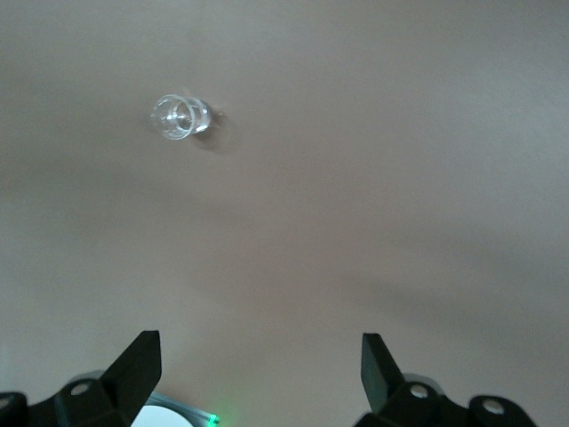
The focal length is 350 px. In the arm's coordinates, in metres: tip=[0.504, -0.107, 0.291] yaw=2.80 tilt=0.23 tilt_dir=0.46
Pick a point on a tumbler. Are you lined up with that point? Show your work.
Tumbler: pixel (179, 116)
Going straight down, the gripper lands at: (312, 198)
Error right in the picture ≈ -0.170 m
Error up in the picture ≈ 0.105 m
Picture right, in the arm's axes = (cos(yaw), sin(yaw)) = (cos(2.80), sin(2.80)) = (-0.942, 0.335)
Picture up, in the arm's axes = (-sin(yaw), cos(yaw)) = (-0.335, -0.942)
Move = error right × picture right + error up × picture up = -0.170 × (-0.942, 0.335) + 0.105 × (-0.335, -0.942) = (0.125, -0.156) m
New position = tip + move = (0.504, -0.107) + (0.125, -0.156) = (0.629, -0.263) m
Distance to move = √(0.125² + (-0.156)²) = 0.200 m
Lined up (within 0.02 m)? 0.200 ≥ 0.02, so no
